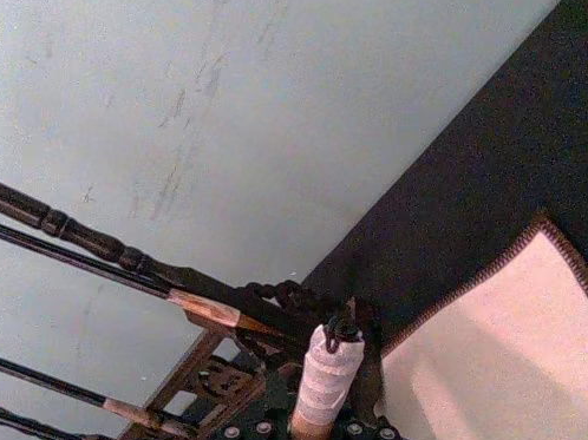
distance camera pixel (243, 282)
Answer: 0.485 meters.
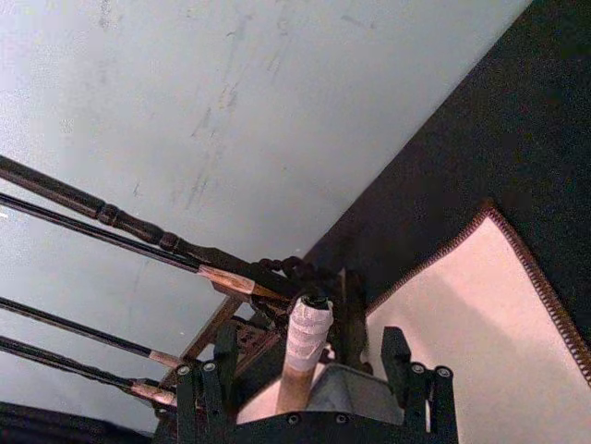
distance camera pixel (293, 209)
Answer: 0.430 meters.
